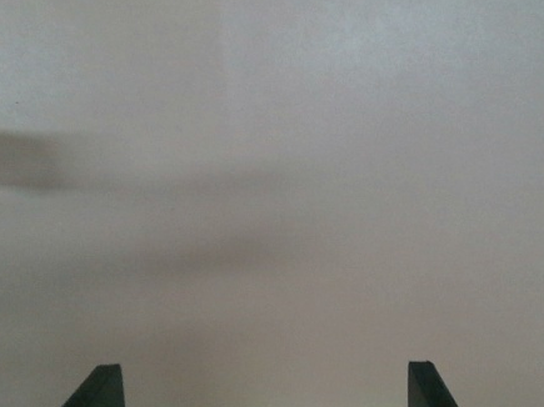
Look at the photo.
Operator: distance camera the spot at pixel (520, 209)
1) 236.2 inches 2) 25.3 inches 3) 112.1 inches 4) 53.2 inches
Robot: 2
Operator: Along the viewing direction, how far away is the spot at pixel (497, 160)?
1) 98.2 inches 2) 24.8 inches 3) 39.2 inches 4) 62.0 inches
Robot: 2
Operator: The spot at pixel (312, 277) is how far from the camera?
1) 38.7 inches 2) 27.0 inches 3) 55.5 inches
Robot: 2
Operator: Checking: how far is the spot at pixel (315, 338) from my camera right now?
1) 9.3 inches 2) 16.1 inches 3) 5.3 inches 4) 27.9 inches
Robot: 4
